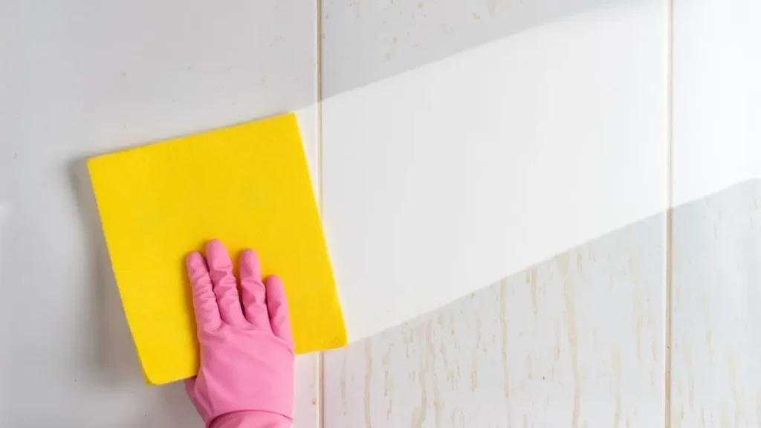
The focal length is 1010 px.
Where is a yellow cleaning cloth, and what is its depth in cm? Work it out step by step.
Pixel: (203, 210)
Opposite edges: (105, 235), (320, 231)
Apparent size = sqrt((320 - 105)**2 + (235 - 231)**2) = 215 px
Real size ~ 20.0 cm
Depth = focal length * real size / apparent size = 1010 * 20.0 / 215 = 94.0 cm
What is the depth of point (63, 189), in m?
0.954
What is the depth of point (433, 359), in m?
0.975
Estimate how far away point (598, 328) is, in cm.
98.1
